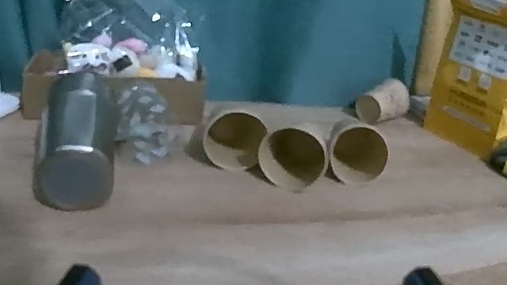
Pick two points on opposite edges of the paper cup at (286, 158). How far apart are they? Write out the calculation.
Physical size ≈ 7.6 cm
Endpoints: (259, 163), (327, 153)
Size in pixels = √((327 - 259)² + (163 - 153)²) = 69 px
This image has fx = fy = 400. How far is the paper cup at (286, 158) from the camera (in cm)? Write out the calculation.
Depth = focal length · physical size / size in pixels = 400 · 7.6 / 69 = 44.1 cm
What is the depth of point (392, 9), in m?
0.669
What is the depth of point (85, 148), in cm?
32.1
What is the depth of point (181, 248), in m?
0.325
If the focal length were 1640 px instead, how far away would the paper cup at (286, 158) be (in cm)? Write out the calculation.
Depth = focal length · physical size / size in pixels = 1640 · 7.6 / 69 = 180.6 cm
